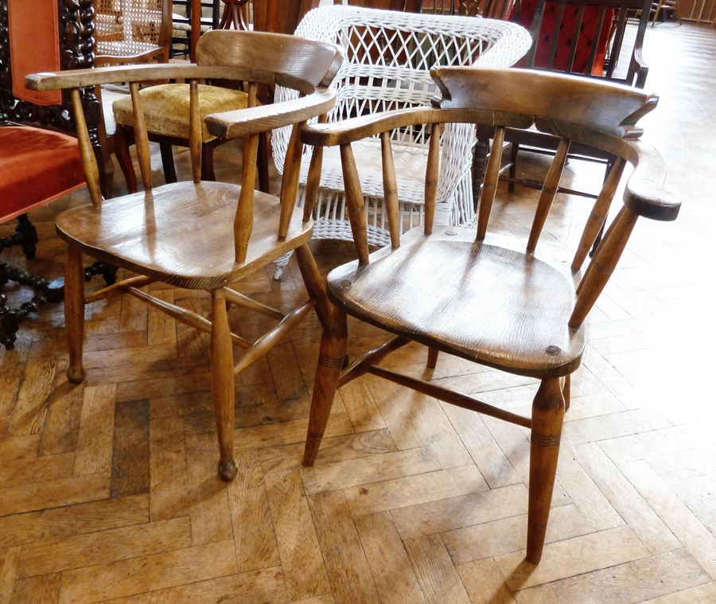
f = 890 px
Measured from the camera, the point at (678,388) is 205.0cm away.
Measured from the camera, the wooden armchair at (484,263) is 166.8cm away.
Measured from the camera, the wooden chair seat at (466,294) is 155.2cm away.
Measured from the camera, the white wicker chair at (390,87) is 248.5cm away.
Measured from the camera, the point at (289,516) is 165.8cm away.
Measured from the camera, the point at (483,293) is 156.1cm away.
